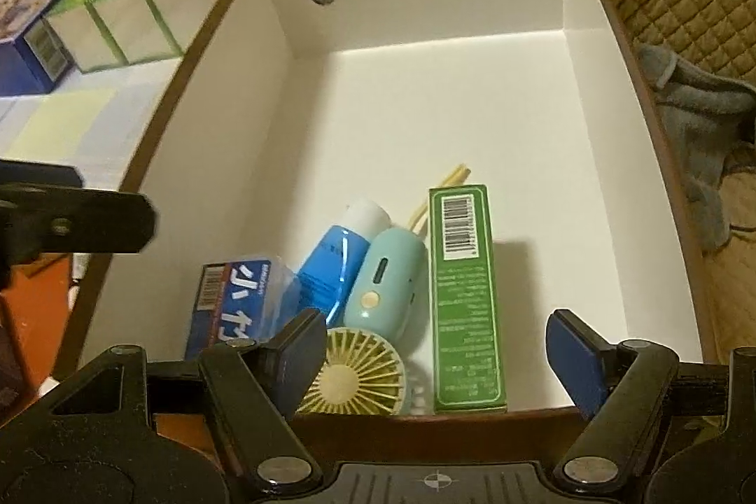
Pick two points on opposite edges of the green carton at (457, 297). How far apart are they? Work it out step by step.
Actual size ≈ 2.9 cm
Edges: (430, 299), (496, 296)
Apparent size = √((496 - 430)² + (299 - 296)²) = 66 px
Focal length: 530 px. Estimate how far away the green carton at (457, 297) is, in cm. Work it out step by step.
Depth = focal length × actual size / apparent size = 530 × 2.9 / 66 = 23.3 cm
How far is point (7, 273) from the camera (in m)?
0.096
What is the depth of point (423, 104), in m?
0.391
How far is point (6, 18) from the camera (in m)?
0.492
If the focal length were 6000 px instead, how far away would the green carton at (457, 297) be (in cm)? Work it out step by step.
Depth = focal length × actual size / apparent size = 6000 × 2.9 / 66 = 263.6 cm
